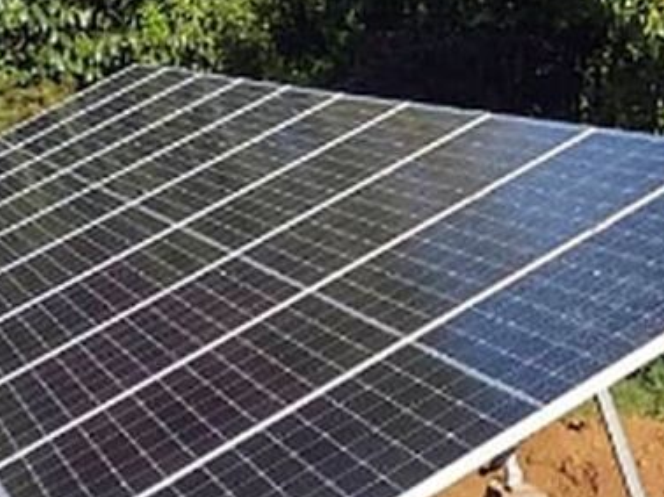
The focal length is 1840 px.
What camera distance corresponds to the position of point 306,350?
260 inches

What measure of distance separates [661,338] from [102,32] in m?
15.4

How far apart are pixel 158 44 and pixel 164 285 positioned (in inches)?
490

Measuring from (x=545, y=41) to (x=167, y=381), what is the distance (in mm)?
14480

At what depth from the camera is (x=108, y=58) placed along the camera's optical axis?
65.9 ft

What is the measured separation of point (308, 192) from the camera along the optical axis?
28.9ft

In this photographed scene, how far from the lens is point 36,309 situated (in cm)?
878

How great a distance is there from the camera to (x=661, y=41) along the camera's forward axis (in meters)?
12.7

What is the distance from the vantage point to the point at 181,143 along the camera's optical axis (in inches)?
450

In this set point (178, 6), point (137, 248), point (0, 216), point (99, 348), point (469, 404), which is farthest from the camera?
point (178, 6)

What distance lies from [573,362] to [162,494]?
4.43 ft

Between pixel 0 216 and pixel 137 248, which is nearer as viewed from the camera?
pixel 137 248

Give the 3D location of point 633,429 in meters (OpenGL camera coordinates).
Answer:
(2.02, -1.21, -12.25)

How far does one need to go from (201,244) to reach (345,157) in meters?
1.01

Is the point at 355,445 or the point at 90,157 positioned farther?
the point at 90,157

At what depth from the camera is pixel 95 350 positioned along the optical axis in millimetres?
7640

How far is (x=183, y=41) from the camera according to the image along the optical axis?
20.5 metres

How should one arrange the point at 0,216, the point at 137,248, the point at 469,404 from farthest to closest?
the point at 0,216 → the point at 137,248 → the point at 469,404

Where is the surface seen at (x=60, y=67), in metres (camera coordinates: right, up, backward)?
(-2.89, 1.93, -19.96)

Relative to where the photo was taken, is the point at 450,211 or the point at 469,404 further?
the point at 450,211

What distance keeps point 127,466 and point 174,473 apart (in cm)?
31

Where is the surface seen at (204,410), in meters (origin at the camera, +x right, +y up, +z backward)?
(-0.44, -0.56, -6.38)

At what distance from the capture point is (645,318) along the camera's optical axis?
5.66m
